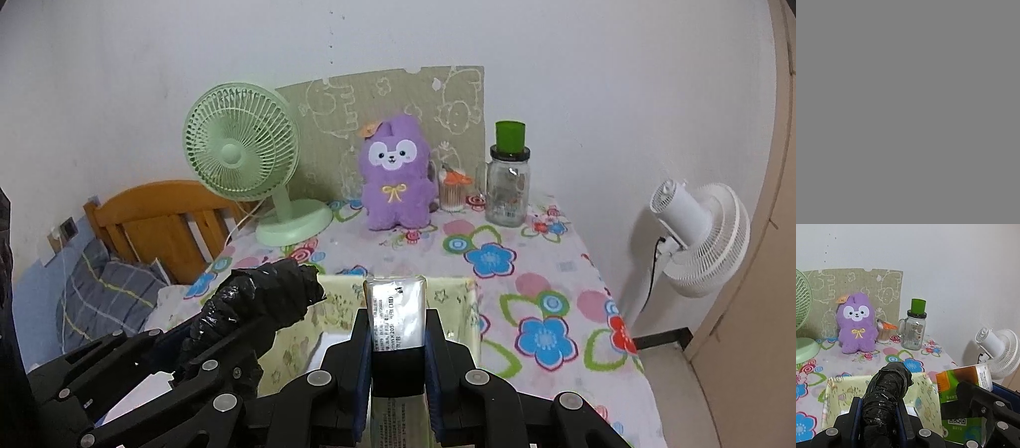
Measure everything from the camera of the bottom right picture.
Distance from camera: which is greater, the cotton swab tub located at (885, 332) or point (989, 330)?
Point (989, 330), by depth.
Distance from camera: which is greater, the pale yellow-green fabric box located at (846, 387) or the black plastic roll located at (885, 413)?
The pale yellow-green fabric box, by depth.
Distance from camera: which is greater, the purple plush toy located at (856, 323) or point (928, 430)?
The purple plush toy located at (856, 323), by depth.
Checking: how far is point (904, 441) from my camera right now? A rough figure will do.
I'd estimate 7 centimeters.
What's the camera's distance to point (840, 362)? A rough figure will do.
46 centimeters from the camera.
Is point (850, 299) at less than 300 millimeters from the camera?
No.
